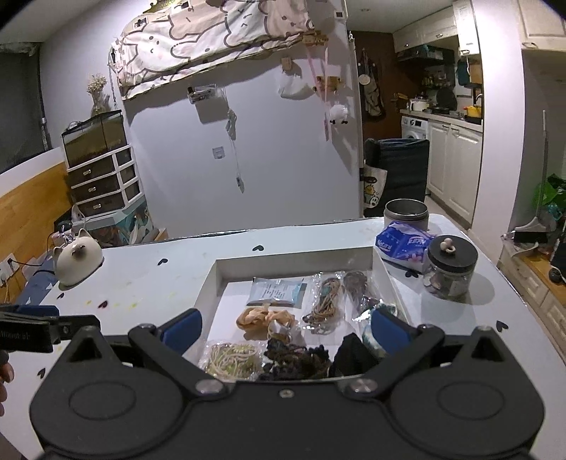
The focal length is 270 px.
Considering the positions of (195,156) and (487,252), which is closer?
(195,156)

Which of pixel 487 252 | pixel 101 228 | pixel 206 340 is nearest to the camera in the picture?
pixel 206 340

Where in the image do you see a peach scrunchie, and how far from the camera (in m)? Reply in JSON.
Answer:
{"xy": [260, 317], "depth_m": 0.395}

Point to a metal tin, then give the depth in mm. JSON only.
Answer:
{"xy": [405, 212], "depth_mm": 602}

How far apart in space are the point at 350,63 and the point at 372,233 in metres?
0.845

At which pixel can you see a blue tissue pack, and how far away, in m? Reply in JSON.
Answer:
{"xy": [402, 244], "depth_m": 0.497}

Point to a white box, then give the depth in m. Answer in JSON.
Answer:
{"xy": [294, 260], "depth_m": 0.510}

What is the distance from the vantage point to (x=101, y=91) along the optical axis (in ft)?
2.918

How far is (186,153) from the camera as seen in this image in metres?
1.176

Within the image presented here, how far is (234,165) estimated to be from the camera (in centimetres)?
121.2

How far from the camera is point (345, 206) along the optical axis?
1.314 m

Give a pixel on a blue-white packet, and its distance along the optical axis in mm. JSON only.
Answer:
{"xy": [278, 292], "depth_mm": 475}

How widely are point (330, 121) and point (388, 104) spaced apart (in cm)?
233.4

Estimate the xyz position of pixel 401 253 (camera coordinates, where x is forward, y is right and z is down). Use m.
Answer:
(0.485, 0.224, 0.016)

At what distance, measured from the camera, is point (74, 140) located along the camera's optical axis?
2.980 ft

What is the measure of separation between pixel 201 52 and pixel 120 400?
49.61 inches

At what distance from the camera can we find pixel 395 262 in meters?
0.496

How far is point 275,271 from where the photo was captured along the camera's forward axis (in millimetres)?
521

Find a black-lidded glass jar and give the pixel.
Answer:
[449, 267]

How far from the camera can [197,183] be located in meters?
1.260

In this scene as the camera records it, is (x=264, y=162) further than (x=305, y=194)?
No

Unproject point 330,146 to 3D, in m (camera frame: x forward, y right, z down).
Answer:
(1.157, 0.201, -0.464)

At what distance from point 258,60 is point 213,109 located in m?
0.310
